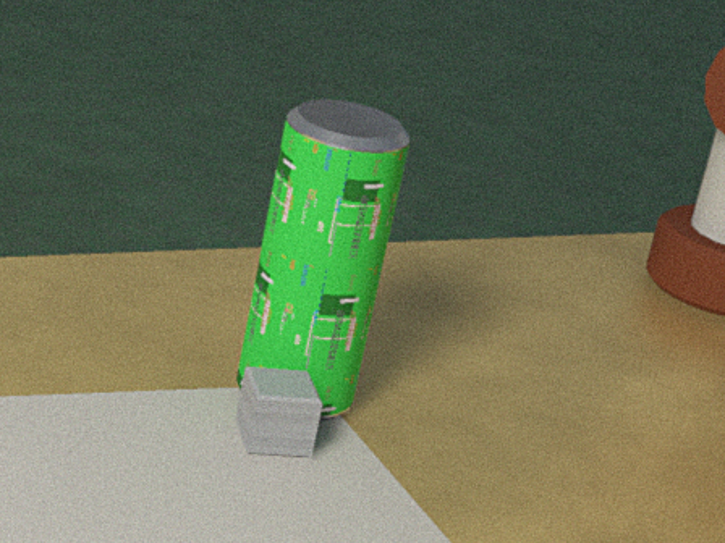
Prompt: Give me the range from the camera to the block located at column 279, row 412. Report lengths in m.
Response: 0.838m

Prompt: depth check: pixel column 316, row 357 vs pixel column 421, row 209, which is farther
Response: pixel column 421, row 209

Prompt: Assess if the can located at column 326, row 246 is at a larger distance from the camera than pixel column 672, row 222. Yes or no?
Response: no

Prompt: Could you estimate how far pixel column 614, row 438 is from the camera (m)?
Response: 0.929m

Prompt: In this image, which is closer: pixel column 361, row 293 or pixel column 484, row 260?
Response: pixel column 361, row 293

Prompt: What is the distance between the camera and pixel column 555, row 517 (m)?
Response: 0.849m

